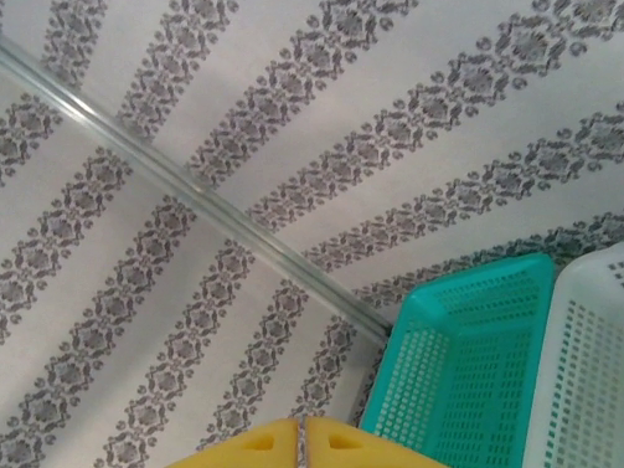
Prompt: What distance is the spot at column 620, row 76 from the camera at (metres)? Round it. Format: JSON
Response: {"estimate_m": 0.46}

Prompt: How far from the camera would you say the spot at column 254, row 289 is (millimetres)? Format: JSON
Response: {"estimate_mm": 909}

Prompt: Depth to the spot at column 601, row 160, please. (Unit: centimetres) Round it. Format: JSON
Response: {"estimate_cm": 54}

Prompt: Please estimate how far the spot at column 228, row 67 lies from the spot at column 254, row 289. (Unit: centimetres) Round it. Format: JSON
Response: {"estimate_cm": 42}

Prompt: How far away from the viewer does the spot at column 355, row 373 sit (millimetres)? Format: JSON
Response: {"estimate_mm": 984}

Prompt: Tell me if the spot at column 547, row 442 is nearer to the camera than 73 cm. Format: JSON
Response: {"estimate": true}

